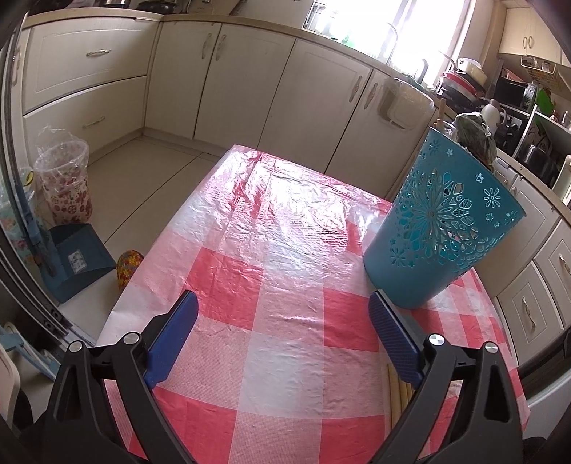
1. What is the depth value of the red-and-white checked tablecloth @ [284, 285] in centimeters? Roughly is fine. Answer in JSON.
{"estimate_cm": 18}
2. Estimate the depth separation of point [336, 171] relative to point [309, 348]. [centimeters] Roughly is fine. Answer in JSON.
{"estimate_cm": 96}
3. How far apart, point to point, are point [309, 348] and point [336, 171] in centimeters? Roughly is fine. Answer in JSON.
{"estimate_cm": 107}
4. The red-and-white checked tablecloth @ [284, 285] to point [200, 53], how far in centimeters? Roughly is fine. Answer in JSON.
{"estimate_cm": 116}
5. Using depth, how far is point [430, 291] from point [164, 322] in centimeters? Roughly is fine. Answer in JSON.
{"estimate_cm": 22}
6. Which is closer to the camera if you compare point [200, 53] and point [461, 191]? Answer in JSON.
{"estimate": "point [461, 191]"}
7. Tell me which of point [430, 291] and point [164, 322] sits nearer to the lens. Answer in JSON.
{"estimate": "point [164, 322]"}
